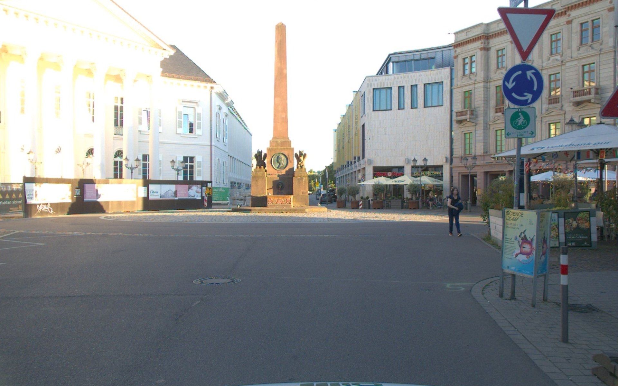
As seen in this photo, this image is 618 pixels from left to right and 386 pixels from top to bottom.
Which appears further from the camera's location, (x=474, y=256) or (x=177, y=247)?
(x=177, y=247)

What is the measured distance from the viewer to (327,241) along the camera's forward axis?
1555 centimetres

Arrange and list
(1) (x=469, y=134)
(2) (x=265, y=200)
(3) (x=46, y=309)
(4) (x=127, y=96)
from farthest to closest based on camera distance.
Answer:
(1) (x=469, y=134), (4) (x=127, y=96), (2) (x=265, y=200), (3) (x=46, y=309)

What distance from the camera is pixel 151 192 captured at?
4479 cm

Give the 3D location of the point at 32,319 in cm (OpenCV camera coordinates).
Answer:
(-331, 146, 611)

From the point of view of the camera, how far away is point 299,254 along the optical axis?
12255 mm

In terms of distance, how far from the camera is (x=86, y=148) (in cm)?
4861

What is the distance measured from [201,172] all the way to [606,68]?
1589 inches

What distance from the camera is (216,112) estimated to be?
60.8m

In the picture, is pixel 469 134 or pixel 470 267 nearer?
pixel 470 267

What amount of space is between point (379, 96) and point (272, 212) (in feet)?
108

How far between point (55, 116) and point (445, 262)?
47.9 metres

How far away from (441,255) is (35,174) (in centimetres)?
3817

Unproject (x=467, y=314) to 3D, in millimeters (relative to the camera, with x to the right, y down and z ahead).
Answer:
(1924, 1491, 6509)

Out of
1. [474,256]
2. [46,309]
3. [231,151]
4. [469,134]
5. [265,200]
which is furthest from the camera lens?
[231,151]

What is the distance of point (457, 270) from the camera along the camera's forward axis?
10.1m

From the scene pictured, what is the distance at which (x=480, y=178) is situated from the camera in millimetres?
51225

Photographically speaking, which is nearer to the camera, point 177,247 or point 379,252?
point 379,252

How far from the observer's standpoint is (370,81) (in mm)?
59487

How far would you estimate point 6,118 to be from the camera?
4273 cm

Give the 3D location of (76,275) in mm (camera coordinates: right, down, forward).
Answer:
(-4239, 1448, 9253)

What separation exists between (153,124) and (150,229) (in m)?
33.2

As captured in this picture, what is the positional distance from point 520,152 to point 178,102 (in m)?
47.6
